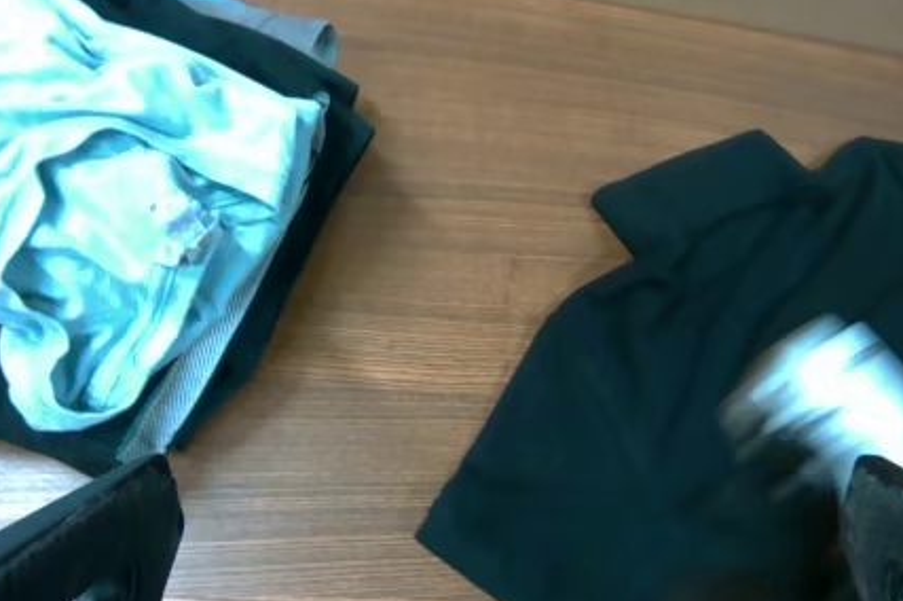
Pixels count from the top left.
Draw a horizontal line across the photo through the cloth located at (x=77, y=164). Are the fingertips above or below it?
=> below
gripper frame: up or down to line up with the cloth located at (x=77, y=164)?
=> down
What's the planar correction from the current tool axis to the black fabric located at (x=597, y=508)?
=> 5 centimeters right, then 26 centimeters down
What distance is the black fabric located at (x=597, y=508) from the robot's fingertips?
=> 35 centimeters
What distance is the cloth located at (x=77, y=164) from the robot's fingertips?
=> 29 centimeters
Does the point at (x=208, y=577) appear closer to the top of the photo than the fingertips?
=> no
